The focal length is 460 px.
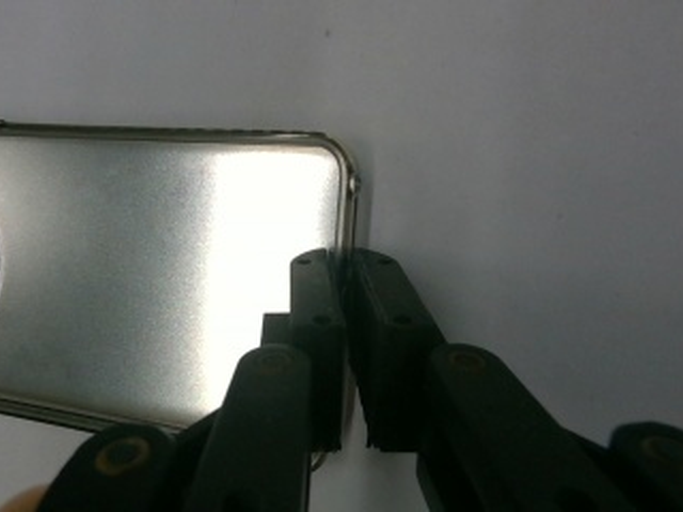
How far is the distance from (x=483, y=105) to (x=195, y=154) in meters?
0.069

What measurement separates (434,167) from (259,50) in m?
0.051

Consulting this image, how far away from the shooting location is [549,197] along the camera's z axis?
0.337ft

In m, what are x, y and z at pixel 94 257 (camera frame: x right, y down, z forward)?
(-0.067, 0.000, 0.121)

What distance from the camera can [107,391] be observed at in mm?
113

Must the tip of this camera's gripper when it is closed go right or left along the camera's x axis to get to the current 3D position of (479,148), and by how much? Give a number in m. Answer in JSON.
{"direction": "right", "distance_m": 0.030}

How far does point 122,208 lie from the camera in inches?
4.70

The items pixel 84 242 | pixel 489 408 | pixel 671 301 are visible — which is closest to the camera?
pixel 489 408

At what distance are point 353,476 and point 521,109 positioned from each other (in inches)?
3.68

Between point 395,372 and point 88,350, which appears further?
point 88,350

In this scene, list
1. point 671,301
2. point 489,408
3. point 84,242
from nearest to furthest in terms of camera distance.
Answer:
point 489,408
point 671,301
point 84,242

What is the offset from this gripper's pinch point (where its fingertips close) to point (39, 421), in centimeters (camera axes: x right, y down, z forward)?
(-8.5, 3.9, 0.9)

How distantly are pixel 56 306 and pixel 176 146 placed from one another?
58 mm

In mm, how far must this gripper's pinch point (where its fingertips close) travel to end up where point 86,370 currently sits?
69

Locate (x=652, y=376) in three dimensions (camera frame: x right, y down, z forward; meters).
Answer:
(0.064, 0.025, 0.101)

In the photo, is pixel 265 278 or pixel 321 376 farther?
pixel 265 278

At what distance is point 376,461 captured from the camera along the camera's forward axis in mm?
112

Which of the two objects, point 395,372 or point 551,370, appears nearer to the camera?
point 395,372

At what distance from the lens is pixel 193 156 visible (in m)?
0.114

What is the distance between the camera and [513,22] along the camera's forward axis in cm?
10.2

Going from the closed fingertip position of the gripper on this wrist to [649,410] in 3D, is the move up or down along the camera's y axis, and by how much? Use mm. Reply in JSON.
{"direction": "down", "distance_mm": 25}

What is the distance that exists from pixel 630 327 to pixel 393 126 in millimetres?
66

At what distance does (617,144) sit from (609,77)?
0.014 meters

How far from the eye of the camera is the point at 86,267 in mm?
122

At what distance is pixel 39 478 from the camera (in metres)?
0.130

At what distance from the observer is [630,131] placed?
0.326 ft

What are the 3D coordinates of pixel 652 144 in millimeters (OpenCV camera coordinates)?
(63, -23, 99)
